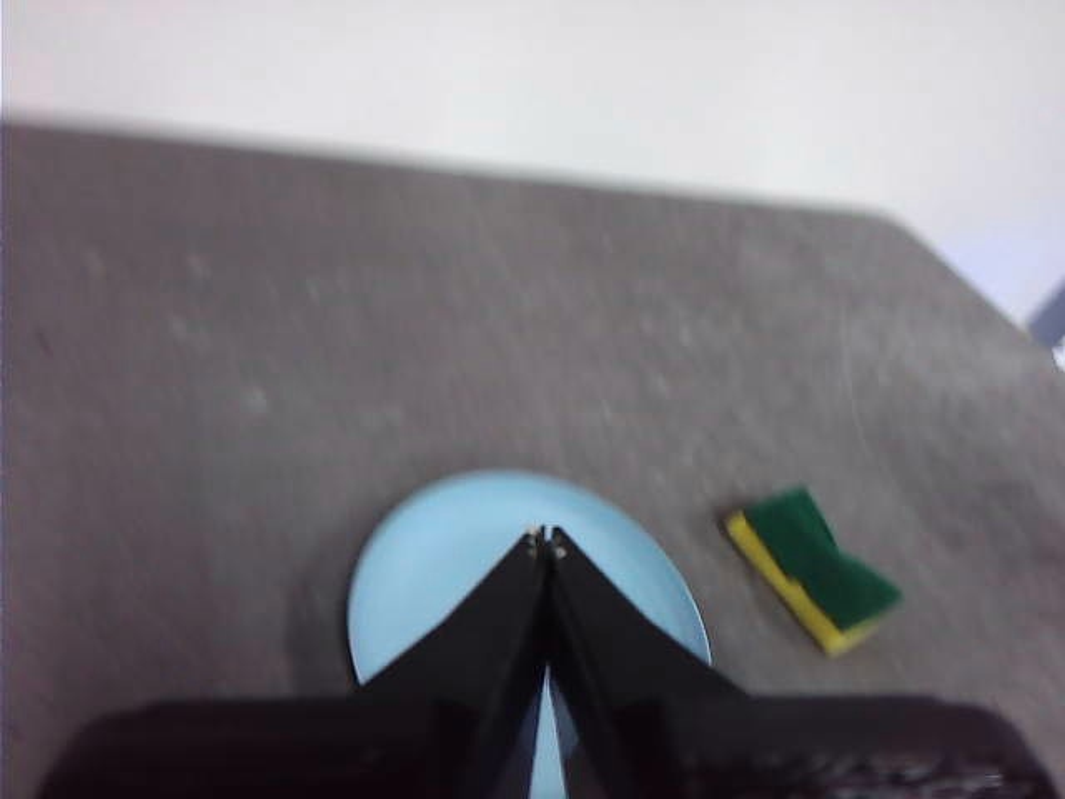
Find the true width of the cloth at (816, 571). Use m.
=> Somewhere near 0.052 m.
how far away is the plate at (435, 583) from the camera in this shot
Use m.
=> I'd say 0.436 m.
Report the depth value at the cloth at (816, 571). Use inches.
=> It's about 19.5 in away.
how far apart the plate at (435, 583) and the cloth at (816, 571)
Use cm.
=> roughly 24.8 cm
